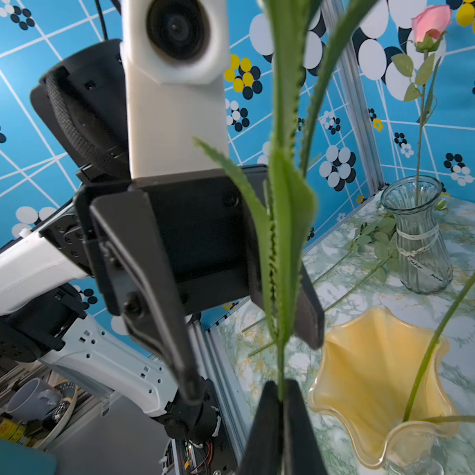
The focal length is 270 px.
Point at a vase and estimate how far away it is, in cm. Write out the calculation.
Position in the image: (424, 258)
Endpoints: (409, 177), (424, 293)
Size in pixels = √((424 − 409)² + (293 − 177)²) = 117 px
Actual size ≈ 21.4 cm
Distance from the camera = focal length × actual size / size in pixels = 270 × 21.4 / 117 = 49.4 cm
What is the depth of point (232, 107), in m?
0.67
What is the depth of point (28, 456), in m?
0.59
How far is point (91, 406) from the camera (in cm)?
72.5
